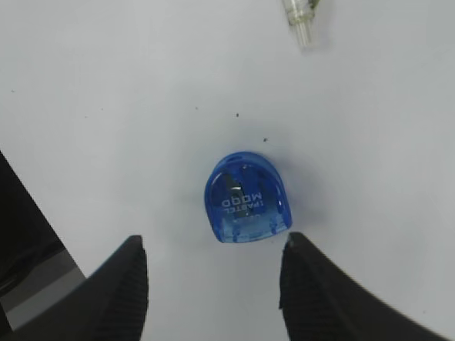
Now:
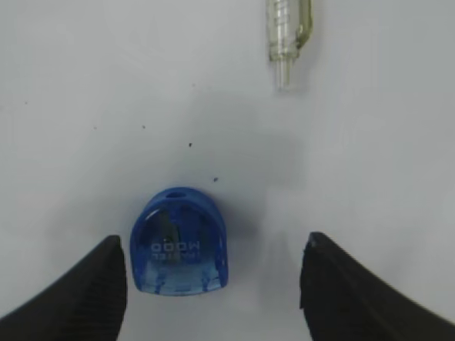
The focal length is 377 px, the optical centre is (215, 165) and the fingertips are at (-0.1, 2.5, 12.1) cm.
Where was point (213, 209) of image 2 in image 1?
[267, 164]
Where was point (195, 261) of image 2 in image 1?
[260, 209]
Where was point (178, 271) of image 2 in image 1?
[248, 221]
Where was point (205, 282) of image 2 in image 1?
[273, 226]
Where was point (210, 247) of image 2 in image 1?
[271, 196]
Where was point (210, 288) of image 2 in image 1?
[278, 230]
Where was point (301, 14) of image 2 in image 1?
out of view
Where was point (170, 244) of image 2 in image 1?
[237, 198]
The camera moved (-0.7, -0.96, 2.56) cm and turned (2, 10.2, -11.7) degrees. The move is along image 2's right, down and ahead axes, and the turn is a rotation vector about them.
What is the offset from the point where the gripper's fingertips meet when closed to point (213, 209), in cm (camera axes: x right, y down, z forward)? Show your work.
Match in image 1: (267, 164)
Lens distortion: small
With the camera's turn undone = (267, 164) rotated by (-2, -10.2, 11.7) degrees = (198, 181)
Disparity in y = 181 - 209 = -28 px
Pixels from centre = 181 - 165 = 16 px
Depth = (focal length * move down - pixels from centre * move ahead) / disparity = (377 * (-0.96) - 16 * 2.56) / (-28) = (-361.92 - 40.96) / (-28) = -402.88 / (-28) = 14.4 cm
Right of the camera = (x - centre x) * depth / focal length = (213 - 215) * 14.4 / 377 = -0.1 cm
Down from the camera = (y - centre y) * depth / focal length = (209 - 165) * 14.4 / 377 = 1.7 cm
From the fingertips = (right, down, depth) - fingertips = (-0.1, 1.7, 14.4) - (-0.1, 2.5, 12.1) = (0.0, -0.8, 2.3) cm
If I closed now, would that point be between the fingertips? no
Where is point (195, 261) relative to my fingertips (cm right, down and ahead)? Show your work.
Match in image 1: (260, 209)
Lens distortion: small
With the camera's turn undone = (260, 209) rotated by (-2, -10.2, 11.7) degrees = (182, 224)
Disparity in y = 224 - 261 = -37 px
Pixels from centre = 224 - 165 = 59 px
Depth = (focal length * move down - pixels from centre * move ahead) / disparity = (377 * (-0.96) - 59 * 2.56) / (-37) = (-361.92 - 151.04) / (-37) = -512.96 / (-37) = 13.9 cm
Right of the camera = (x - centre x) * depth / focal length = (195 - 215) * 13.9 / 377 = -0.7 cm
Down from the camera = (y - centre y) * depth / focal length = (261 - 165) * 13.9 / 377 = 3.5 cm
From the fingertips = (right, down, depth) - fingertips = (-0.7, 3.5, 13.9) - (-0.1, 2.5, 12.1) = (-0.6, 1.0, 1.8) cm
If I closed now, would that point be between the fingertips? maybe
